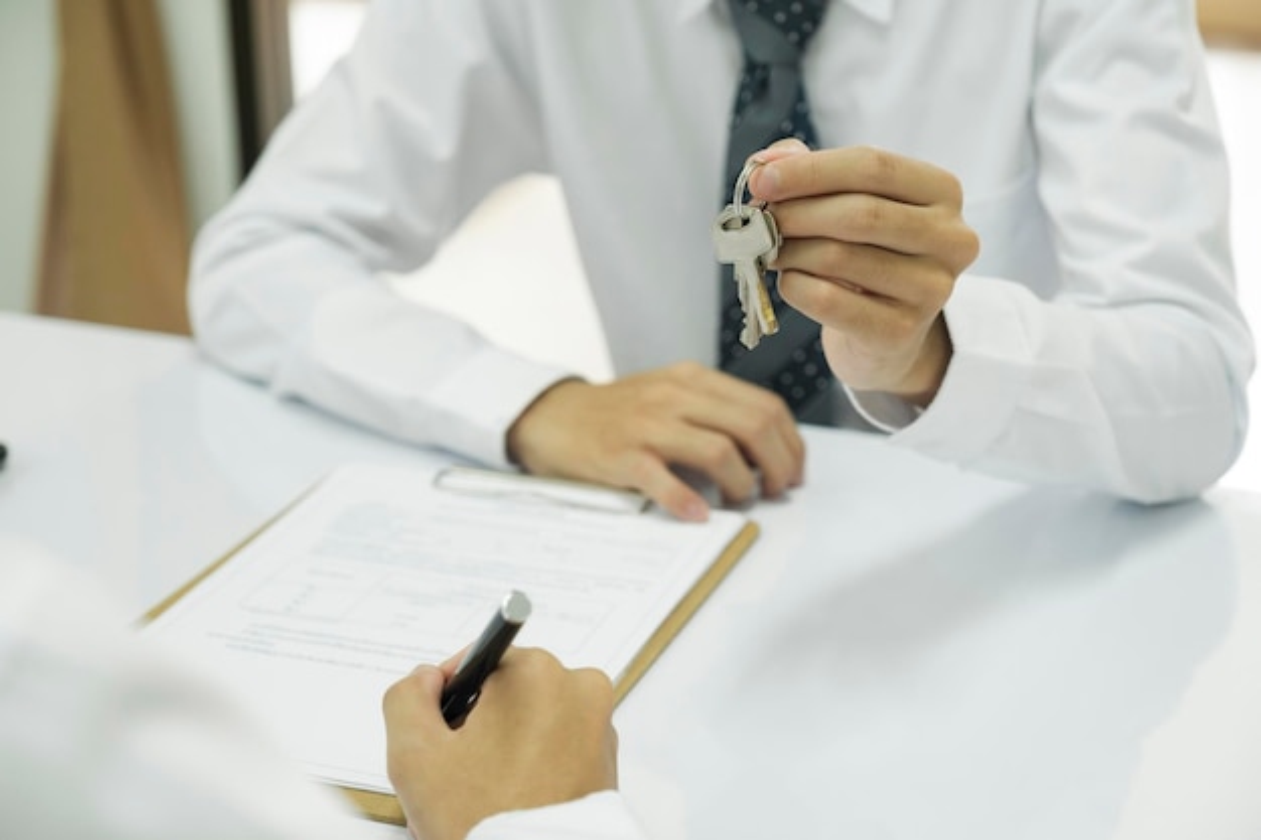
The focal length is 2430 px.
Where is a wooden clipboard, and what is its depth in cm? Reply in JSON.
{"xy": [625, 681], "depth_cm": 94.8}
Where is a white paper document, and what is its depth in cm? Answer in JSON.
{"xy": [422, 599], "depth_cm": 99.6}
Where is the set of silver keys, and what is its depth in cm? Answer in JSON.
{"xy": [748, 258], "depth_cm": 91.0}
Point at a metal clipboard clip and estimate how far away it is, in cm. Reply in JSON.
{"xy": [538, 490], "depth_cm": 110.1}
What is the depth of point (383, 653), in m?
0.956
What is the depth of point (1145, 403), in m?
1.108
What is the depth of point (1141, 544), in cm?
106.9
